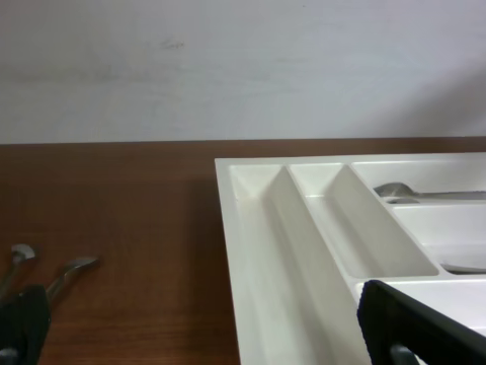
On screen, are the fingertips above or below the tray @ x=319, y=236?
Below
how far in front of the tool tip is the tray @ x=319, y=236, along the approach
18.6 cm
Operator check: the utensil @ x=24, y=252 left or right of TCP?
Left
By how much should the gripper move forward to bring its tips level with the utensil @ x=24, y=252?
21.2 cm
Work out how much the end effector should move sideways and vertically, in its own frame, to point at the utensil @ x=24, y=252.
Left 19.6 cm; down 15.0 cm
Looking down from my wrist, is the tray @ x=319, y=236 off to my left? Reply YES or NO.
NO
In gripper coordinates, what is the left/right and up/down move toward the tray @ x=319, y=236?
Right 10.7 cm; down 10.9 cm
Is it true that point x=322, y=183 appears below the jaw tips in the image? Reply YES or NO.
NO
